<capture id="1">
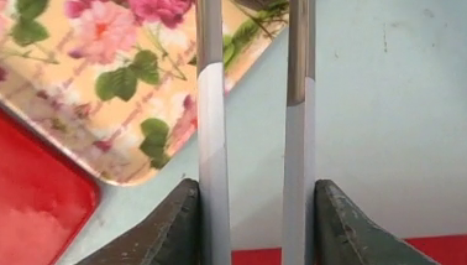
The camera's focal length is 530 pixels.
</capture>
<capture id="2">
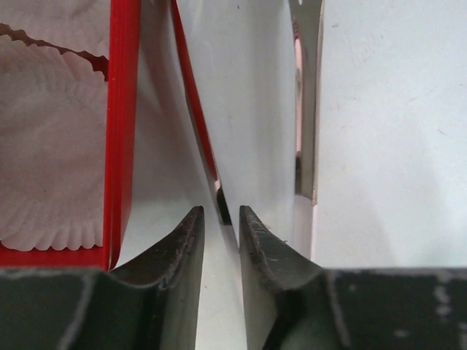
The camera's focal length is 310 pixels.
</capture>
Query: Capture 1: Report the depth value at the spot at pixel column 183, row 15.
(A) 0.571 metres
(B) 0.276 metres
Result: B
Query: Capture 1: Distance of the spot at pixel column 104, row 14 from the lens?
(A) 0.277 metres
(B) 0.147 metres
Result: A
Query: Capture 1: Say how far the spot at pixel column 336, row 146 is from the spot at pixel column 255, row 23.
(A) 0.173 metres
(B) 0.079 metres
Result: B
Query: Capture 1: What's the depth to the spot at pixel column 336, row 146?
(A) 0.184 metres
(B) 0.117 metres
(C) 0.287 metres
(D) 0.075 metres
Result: C
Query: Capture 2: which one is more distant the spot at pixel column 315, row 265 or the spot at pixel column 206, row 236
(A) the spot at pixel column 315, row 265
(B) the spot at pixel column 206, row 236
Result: B
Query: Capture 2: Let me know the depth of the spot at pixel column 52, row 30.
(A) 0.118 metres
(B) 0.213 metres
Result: A
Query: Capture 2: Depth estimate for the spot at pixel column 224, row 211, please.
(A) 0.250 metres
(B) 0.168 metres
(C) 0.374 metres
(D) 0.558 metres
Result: B
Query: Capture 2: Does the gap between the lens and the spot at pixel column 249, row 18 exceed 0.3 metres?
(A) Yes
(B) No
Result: B
